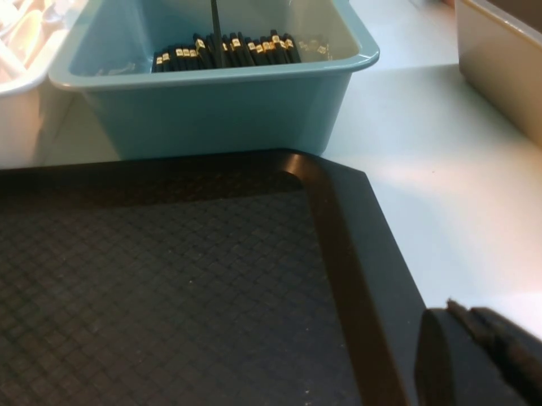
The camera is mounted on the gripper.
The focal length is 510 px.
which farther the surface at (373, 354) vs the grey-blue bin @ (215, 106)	The grey-blue bin @ (215, 106).
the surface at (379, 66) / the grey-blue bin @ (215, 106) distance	27.2 cm.
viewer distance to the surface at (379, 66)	56.6 cm.
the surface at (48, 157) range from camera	41.9 cm.
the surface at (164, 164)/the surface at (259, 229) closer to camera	The surface at (259, 229).
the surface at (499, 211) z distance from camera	36.9 cm.
